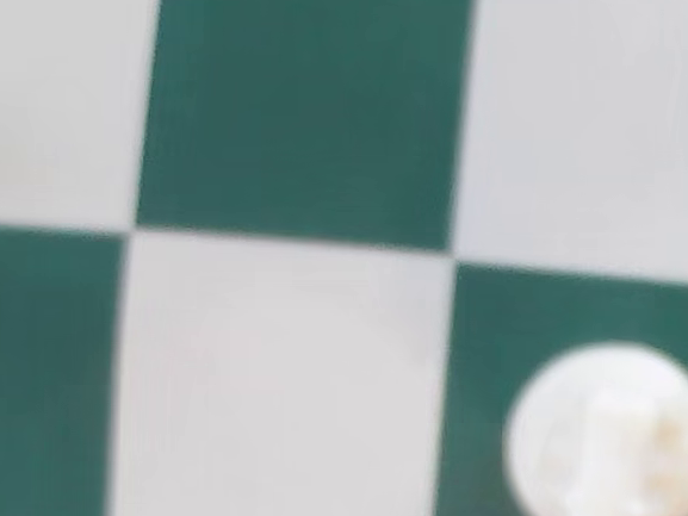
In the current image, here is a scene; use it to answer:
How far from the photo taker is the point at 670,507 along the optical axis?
0.475 feet

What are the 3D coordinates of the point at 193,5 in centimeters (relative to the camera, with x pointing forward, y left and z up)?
(16.7, 1.8, 2.9)

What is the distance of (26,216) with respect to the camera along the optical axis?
17.1 centimetres

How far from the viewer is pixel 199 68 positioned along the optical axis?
16.7 centimetres

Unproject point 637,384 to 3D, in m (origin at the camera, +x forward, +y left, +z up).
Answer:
(0.154, -0.031, -0.013)

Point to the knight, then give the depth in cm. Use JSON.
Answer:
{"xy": [611, 461], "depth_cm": 13.7}

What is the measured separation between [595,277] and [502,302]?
0.010 meters

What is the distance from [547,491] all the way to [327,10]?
0.193 ft

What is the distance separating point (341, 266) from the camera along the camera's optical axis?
0.536 feet

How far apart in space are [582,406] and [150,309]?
0.051 m

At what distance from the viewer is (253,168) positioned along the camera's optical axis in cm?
16.5

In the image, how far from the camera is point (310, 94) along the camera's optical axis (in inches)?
6.46

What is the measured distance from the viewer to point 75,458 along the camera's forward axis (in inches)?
6.69

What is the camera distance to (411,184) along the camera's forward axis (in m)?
0.162

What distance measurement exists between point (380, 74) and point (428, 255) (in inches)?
0.82
